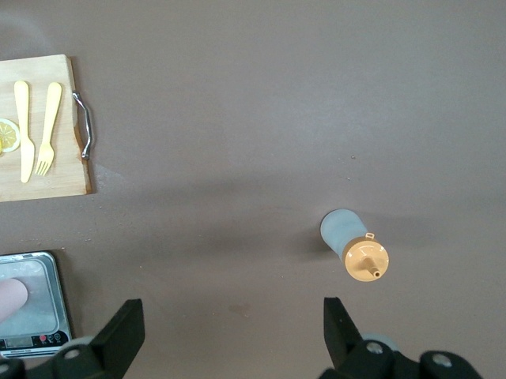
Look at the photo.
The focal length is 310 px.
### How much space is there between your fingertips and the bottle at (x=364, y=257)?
10.0 in.

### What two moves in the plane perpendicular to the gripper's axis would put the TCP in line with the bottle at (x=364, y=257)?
Right 5.8 in, then down 1.8 in.

